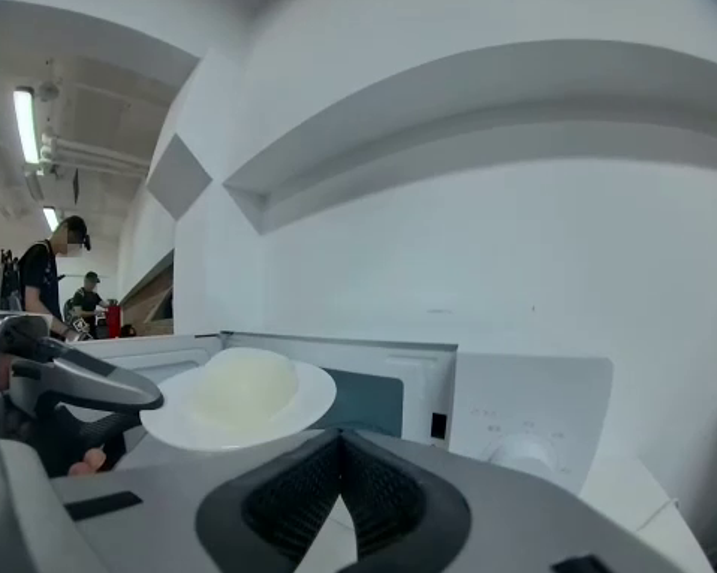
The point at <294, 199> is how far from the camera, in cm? About 69.6 centimetres.
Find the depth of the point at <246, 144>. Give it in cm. About 59.9 centimetres.
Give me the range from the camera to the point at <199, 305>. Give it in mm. About 620 millimetres.
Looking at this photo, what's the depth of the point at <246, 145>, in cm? About 59.8 centimetres.
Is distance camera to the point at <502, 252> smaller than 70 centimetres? Yes.
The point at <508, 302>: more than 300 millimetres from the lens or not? Yes.
